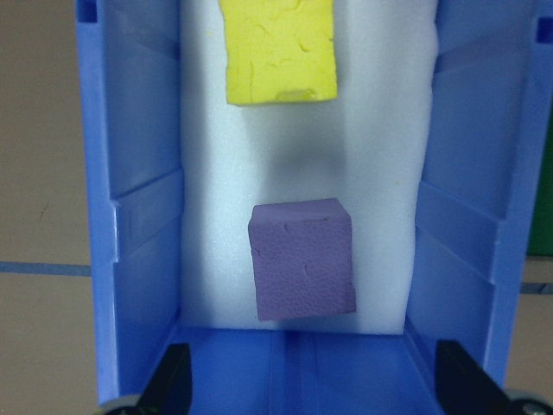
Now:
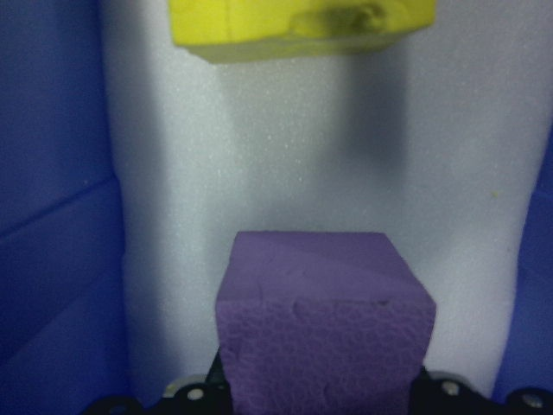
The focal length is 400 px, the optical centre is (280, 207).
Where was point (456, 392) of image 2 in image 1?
on the gripper
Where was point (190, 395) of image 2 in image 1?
on the gripper
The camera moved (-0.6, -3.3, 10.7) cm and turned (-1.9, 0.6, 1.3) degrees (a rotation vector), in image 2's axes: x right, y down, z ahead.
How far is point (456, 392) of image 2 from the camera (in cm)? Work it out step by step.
Match in image 1: it moves with the camera, so can't triangulate
Depth ≈ 10.7 cm
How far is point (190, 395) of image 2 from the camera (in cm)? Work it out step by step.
Match in image 1: it moves with the camera, so can't triangulate
Depth ≈ 10.9 cm
